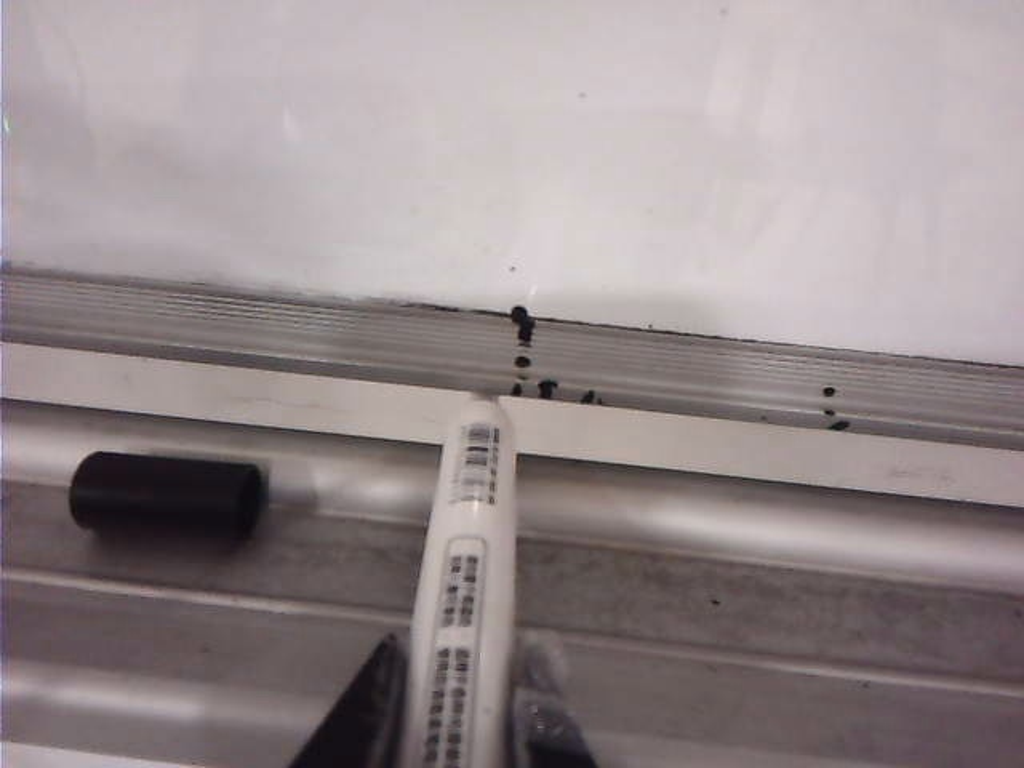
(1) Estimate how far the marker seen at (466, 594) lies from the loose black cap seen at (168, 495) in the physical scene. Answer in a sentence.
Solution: The segment joining the loose black cap seen at (168, 495) and the marker seen at (466, 594) has a length of 68 mm.
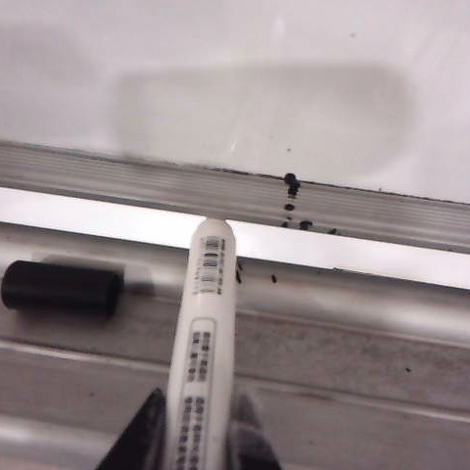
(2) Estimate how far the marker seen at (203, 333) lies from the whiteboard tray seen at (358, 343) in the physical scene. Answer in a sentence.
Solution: The segment joining the whiteboard tray seen at (358, 343) and the marker seen at (203, 333) has a length of 57 mm.
